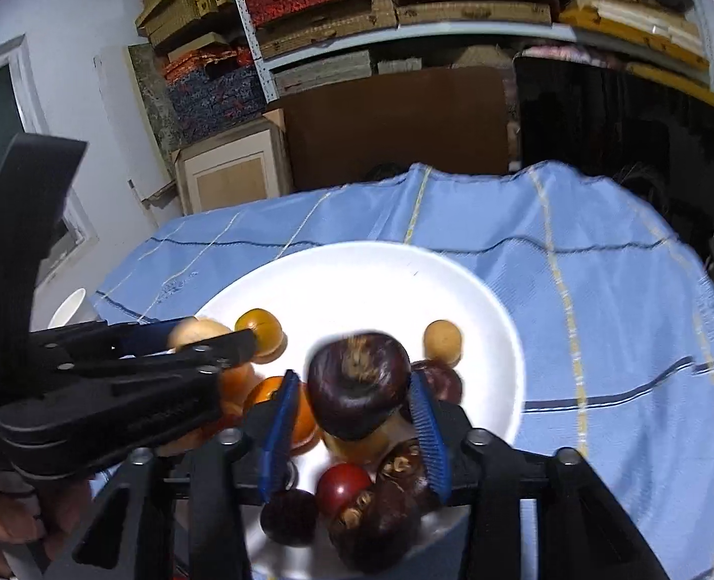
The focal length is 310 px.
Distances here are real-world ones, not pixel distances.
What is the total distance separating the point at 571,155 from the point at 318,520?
1.12 meters

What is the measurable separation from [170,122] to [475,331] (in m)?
1.72

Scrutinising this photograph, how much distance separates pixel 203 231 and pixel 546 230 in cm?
51.8

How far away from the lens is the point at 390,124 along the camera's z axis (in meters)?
0.99

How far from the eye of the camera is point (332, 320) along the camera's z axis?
0.25 metres

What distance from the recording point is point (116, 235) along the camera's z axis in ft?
3.57

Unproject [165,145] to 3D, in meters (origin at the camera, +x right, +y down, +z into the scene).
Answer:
(-0.973, -0.746, 1.244)

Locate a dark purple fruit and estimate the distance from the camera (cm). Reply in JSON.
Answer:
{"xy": [357, 385], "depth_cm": 10.9}

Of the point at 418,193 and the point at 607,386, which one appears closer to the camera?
the point at 607,386

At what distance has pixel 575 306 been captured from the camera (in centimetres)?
20.8

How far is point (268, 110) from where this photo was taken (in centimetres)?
106.7

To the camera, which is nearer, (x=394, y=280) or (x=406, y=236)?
(x=394, y=280)

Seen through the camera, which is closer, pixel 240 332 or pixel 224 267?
pixel 240 332

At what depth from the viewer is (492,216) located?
0.32 metres

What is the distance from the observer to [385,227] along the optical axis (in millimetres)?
349

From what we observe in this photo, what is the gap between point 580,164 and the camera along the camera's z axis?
0.78 m

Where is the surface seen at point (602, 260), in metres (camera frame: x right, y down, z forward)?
(0.238, -0.031, 0.232)

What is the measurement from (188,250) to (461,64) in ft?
3.50

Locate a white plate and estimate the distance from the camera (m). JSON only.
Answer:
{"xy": [365, 283], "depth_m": 0.263}
